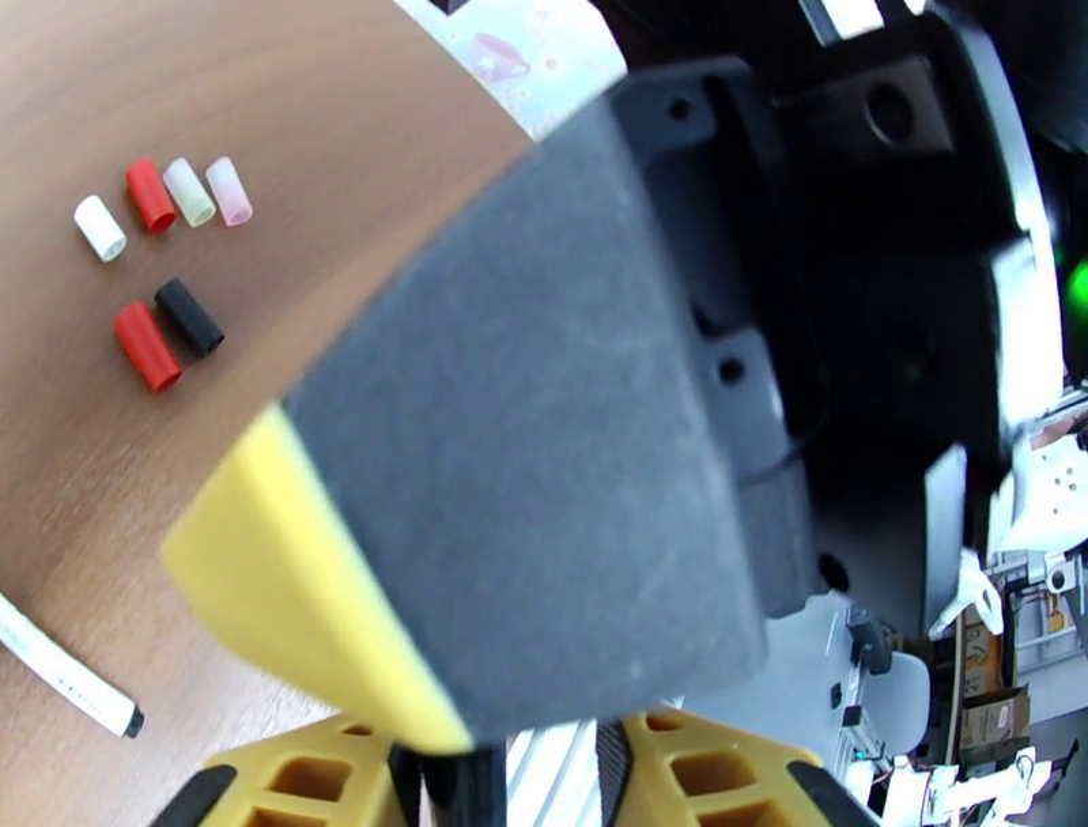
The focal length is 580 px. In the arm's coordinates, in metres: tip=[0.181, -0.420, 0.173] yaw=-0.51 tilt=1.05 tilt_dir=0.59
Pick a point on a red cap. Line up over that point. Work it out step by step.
Red cap: pixel (138, 331)
Going straight down, the gripper lands at: (274, 667)
Gap right in the image ≈ -0.086 m
Gap up in the image ≈ 0.124 m
Image right, in the arm's axes = (cos(yaw), sin(yaw)) = (cos(-0.51), sin(-0.51)) = (0.873, -0.488)
Image up, in the arm's axes = (-sin(yaw), cos(yaw)) = (0.488, 0.873)
Move = gap right · image right + gap up · image up = -0.086 · (0.873, -0.488) + 0.124 · (0.488, 0.873) = (-0.015, 0.150) m
Goal = tip + move = (0.181, -0.420) + (-0.015, 0.150) = (0.166, -0.270) m
Length of the move = √((-0.015)² + 0.150²) = 0.151 m
Lined up to begin with (within 0.02 m)? 0.151 ≥ 0.02, so no
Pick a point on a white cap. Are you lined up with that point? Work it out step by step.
White cap: pixel (95, 222)
Going straight down, the gripper lands at: (274, 667)
Gap right in the image ≈ -0.129 m
Gap up in the image ≈ 0.169 m
Image right, in the arm's axes = (cos(yaw), sin(yaw)) = (cos(-0.51), sin(-0.51)) = (0.873, -0.488)
Image up, in the arm's axes = (-sin(yaw), cos(yaw)) = (0.488, 0.873)
Move = gap right · image right + gap up · image up = -0.129 · (0.873, -0.488) + 0.169 · (0.488, 0.873) = (-0.030, 0.210) m
Goal = tip + move = (0.181, -0.420) + (-0.030, 0.210) = (0.151, -0.210) m
Length of the move = √((-0.030)² + 0.210²) = 0.212 m
Lined up (within 0.02 m)? 0.212 ≥ 0.02, so no
